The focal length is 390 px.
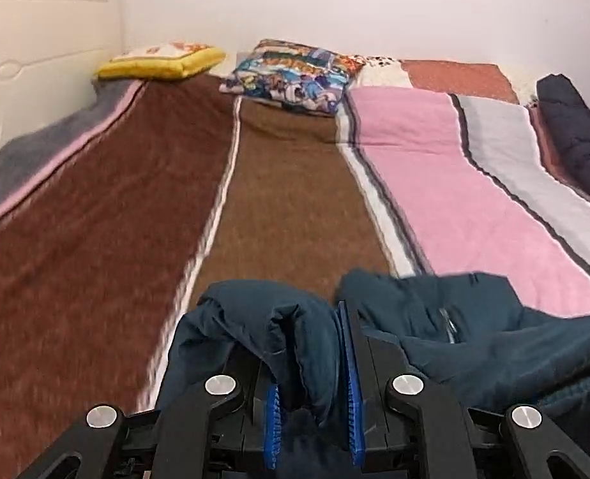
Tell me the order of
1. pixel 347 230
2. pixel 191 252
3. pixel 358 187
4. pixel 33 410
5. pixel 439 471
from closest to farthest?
pixel 439 471
pixel 33 410
pixel 191 252
pixel 347 230
pixel 358 187

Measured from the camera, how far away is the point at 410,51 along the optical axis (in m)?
1.42

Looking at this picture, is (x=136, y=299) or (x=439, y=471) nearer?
(x=439, y=471)

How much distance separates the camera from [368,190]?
2.653 feet

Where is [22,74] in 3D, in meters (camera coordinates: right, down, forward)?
(-0.684, -0.397, 0.732)

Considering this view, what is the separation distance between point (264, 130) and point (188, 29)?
0.65 m

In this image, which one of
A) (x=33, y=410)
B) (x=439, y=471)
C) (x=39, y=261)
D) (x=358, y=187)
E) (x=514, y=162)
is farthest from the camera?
(x=514, y=162)

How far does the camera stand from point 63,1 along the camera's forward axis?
84.2cm

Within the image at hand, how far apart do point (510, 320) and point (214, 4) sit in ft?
4.71

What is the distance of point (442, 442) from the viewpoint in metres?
0.06

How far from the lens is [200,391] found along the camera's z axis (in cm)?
7.6

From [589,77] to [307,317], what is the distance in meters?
2.23

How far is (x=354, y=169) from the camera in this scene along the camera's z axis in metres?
0.91

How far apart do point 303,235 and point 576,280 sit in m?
0.50

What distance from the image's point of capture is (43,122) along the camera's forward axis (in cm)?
86.1

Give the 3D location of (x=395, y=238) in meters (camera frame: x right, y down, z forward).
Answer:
(0.170, -0.001, 0.648)

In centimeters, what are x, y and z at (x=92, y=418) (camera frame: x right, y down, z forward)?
(-4.1, 3.7, 6.6)

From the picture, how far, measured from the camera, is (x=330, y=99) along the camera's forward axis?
3.567 ft

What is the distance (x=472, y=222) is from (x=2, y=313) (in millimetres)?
797

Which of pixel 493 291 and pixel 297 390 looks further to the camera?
pixel 493 291

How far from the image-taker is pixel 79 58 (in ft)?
3.27

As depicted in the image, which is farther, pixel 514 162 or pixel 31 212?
pixel 514 162

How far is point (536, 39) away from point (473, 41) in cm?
36.0
